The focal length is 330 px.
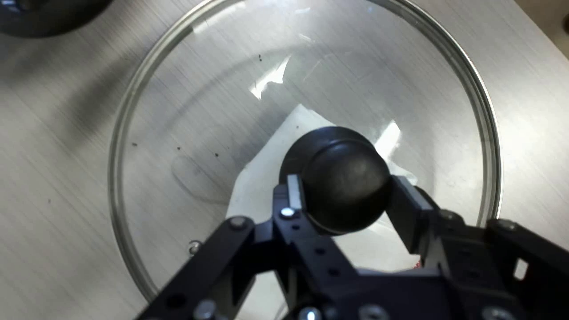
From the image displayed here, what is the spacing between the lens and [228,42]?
25.6 centimetres

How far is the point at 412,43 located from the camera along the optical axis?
262mm

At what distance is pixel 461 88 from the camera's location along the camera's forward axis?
0.27 meters

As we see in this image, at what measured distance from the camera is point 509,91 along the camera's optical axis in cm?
26.7

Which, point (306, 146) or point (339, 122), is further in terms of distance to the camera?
point (339, 122)

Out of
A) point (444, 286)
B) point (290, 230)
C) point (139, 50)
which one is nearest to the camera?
point (444, 286)

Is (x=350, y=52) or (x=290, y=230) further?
(x=350, y=52)

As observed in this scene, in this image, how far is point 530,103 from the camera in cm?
26.8

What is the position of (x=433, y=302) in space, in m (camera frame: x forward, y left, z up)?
(0.087, -0.039, -0.038)

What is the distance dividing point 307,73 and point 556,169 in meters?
0.22

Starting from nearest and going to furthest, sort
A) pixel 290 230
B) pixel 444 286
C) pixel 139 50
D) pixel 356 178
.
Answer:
pixel 444 286 → pixel 290 230 → pixel 356 178 → pixel 139 50

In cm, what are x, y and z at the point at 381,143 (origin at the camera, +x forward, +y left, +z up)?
(26.2, -7.7, 1.4)

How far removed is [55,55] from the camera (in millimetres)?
250

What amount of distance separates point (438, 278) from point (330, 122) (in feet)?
0.56

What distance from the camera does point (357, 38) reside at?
26.0cm

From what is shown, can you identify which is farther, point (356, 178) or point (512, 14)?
point (512, 14)

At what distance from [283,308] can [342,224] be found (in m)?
0.14

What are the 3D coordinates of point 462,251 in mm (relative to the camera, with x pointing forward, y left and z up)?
(98, -53, -27)

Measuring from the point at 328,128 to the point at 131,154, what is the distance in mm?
162

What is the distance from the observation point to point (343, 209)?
0.15 metres

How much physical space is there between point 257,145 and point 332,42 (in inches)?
3.99

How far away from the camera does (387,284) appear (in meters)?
0.09

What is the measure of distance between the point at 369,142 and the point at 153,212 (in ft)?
0.58
